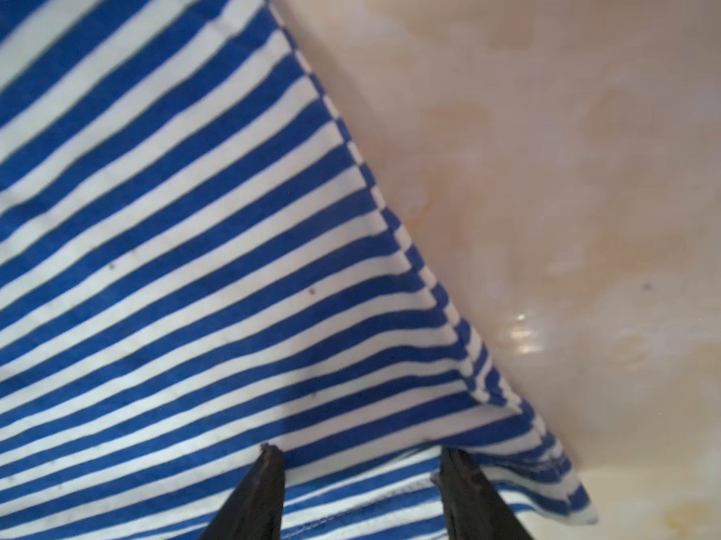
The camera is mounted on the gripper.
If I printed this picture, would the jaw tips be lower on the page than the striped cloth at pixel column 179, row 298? yes
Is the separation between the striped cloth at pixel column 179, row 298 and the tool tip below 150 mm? yes
